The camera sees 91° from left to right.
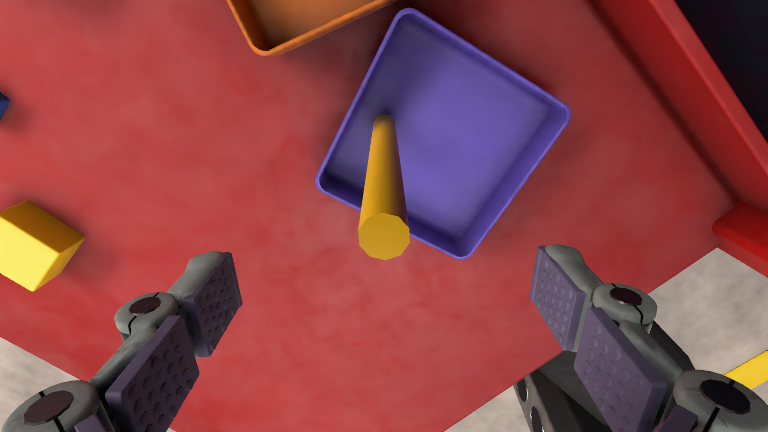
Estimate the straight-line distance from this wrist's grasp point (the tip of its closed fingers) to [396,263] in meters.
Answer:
0.20

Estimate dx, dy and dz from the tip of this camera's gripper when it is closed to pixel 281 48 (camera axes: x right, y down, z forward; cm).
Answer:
(-6.2, -12.2, 9.2)

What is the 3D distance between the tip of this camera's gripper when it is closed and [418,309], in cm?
22.5

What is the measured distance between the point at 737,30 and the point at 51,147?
1.614 ft

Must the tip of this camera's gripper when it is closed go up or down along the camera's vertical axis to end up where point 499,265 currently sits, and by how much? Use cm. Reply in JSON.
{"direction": "down", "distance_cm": 2.2}

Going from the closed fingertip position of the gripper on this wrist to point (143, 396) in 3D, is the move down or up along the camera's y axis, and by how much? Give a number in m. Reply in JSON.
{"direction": "down", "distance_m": 0.020}

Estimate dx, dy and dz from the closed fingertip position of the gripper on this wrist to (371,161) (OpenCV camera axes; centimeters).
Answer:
(-0.6, -4.6, 3.4)

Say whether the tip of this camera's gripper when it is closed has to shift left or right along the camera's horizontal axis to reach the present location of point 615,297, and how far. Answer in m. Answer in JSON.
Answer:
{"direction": "right", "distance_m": 0.062}

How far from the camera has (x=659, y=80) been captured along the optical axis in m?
0.27

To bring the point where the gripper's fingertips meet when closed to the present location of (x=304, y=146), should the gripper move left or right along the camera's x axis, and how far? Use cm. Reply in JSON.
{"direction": "left", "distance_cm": 6.1}

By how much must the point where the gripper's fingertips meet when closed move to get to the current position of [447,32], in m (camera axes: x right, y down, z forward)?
(0.037, -0.130, 0.088)

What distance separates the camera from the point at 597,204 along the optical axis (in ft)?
1.01

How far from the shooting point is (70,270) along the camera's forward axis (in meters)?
0.34

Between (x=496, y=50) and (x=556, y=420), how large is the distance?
0.69m

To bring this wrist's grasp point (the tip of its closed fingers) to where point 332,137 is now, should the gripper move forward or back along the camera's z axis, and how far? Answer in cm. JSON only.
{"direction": "forward", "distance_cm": 14.9}

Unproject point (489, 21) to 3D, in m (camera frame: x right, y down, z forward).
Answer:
(0.071, -0.130, 0.255)

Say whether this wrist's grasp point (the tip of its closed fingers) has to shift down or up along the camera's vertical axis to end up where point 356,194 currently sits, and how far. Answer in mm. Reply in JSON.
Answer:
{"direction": "up", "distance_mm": 37}

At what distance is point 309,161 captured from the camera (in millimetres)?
295

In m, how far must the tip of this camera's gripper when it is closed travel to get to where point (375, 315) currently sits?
0.23

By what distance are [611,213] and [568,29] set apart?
149 millimetres
